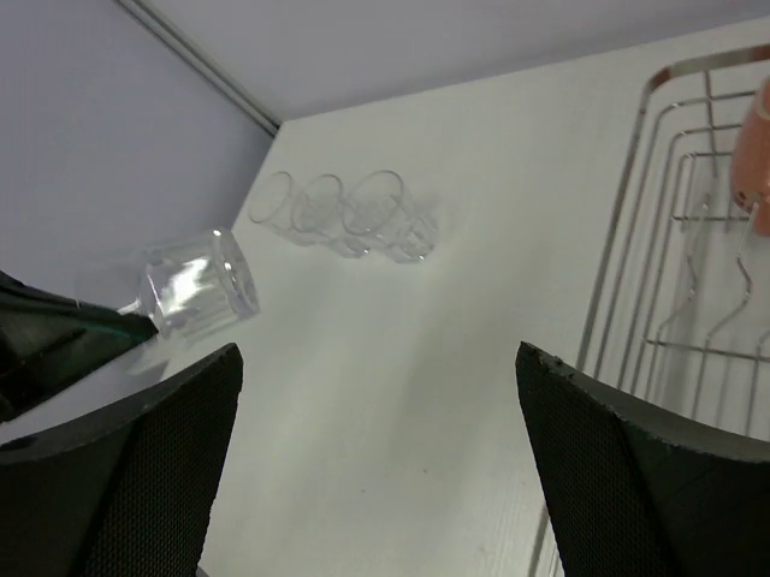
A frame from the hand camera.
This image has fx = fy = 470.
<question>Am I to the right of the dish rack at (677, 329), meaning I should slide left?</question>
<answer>no</answer>
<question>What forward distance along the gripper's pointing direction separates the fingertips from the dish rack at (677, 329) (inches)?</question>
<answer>5.2</answer>
